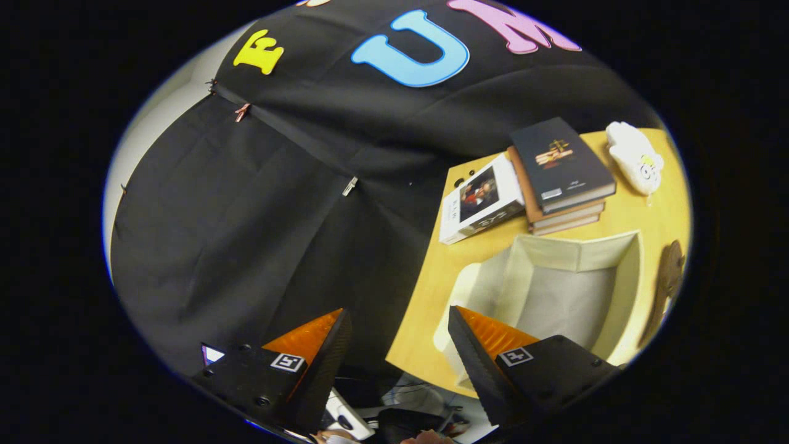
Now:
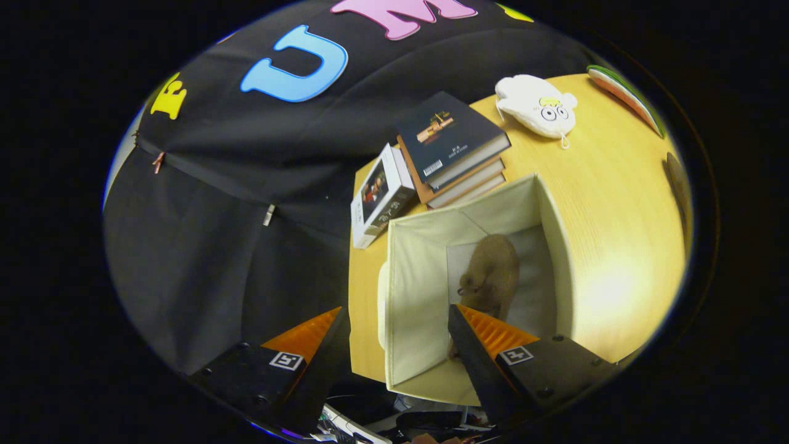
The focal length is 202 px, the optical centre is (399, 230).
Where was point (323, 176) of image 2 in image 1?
[415, 162]
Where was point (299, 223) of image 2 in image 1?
[377, 201]
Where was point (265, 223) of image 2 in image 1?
[344, 193]
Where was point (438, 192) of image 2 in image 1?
[547, 215]
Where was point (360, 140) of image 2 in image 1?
[462, 140]
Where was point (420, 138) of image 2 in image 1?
[539, 160]
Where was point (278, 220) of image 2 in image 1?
[357, 193]
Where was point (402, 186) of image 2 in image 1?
[516, 200]
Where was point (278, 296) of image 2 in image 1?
[336, 267]
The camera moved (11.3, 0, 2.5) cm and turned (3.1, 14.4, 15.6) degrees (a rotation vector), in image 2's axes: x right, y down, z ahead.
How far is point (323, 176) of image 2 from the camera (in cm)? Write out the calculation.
Match in image 1: (415, 162)
Lens distortion: too large to triangulate
Depth ≈ 80.1 cm
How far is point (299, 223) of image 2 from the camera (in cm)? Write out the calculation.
Match in image 1: (377, 201)
Lens distortion: too large to triangulate
Depth ≈ 94.6 cm
